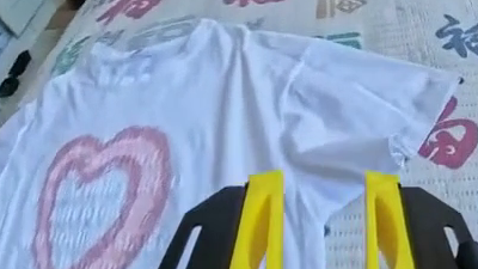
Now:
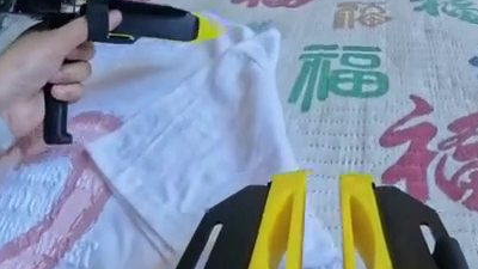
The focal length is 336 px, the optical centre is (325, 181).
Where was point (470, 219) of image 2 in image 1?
[436, 171]
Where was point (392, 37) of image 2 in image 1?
[368, 20]
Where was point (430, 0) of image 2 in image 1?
out of view
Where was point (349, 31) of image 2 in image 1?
[331, 20]
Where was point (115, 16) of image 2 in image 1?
moved
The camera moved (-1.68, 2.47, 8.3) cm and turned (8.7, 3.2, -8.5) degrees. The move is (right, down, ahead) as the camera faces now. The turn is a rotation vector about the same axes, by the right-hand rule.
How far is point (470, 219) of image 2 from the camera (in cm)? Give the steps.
In image 1: (436, 171)
Lens distortion: too large to triangulate
Depth ≈ 21.6 cm
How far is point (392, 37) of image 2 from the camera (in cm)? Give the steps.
In image 1: (368, 20)
Lens distortion: too large to triangulate
Depth ≈ 35.1 cm
